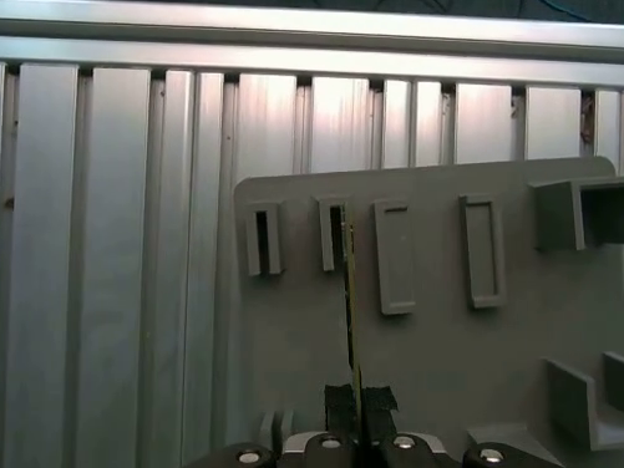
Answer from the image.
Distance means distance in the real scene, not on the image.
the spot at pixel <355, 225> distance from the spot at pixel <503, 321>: 4 inches
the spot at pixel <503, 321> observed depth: 10 inches
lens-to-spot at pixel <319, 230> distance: 10 inches
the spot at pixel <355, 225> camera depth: 10 inches
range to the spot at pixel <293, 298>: 10 inches
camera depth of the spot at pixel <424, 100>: 11 inches
